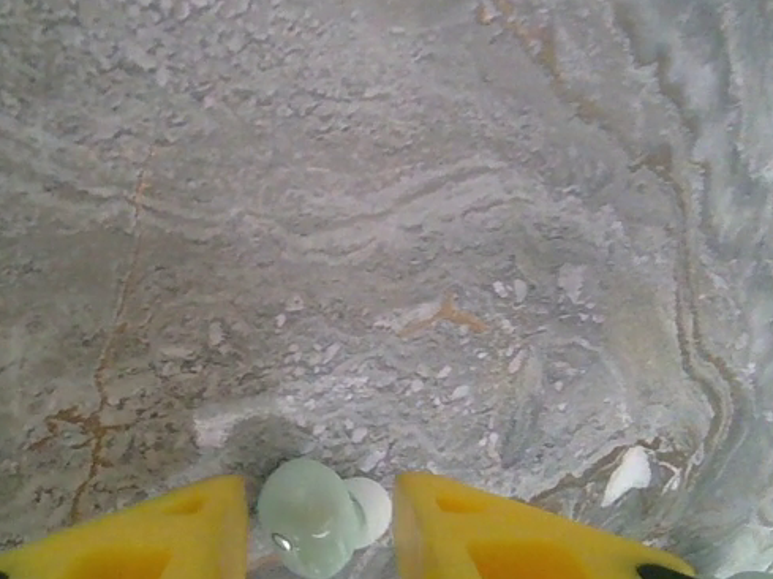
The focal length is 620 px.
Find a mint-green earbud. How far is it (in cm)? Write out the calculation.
Position in the image: (309, 514)
Endpoints: (283, 464), (354, 551)
Span in the image = √((354 - 283)² + (551 - 464)²) = 112 px
Physical span ≈ 1.9 cm
Distance = focal length × physical span / span in the image = 620 × 1.9 / 112 = 10.5 cm
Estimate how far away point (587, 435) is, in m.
0.16
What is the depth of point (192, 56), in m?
0.08
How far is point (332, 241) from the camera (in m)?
0.10
